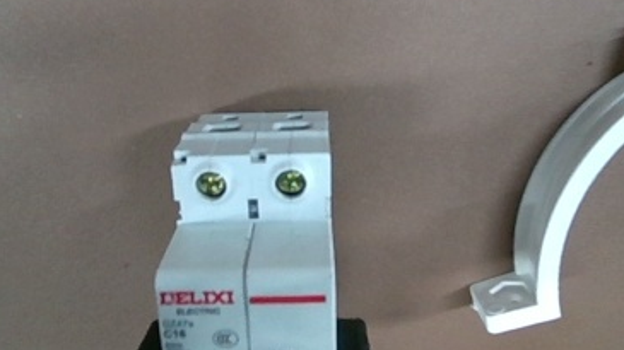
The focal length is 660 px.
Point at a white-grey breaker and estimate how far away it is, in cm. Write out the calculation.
Pixel: (255, 275)
Edge pixels: (156, 296), (336, 294)
Size in pixels = √((336 - 156)² + (296 - 294)²) = 180 px
Actual size ≈ 3.6 cm
Depth = focal length · actual size / size in pixels = 660 · 3.6 / 180 = 13.2 cm
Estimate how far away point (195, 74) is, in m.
0.19
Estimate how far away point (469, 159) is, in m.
0.20
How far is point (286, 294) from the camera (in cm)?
13.2
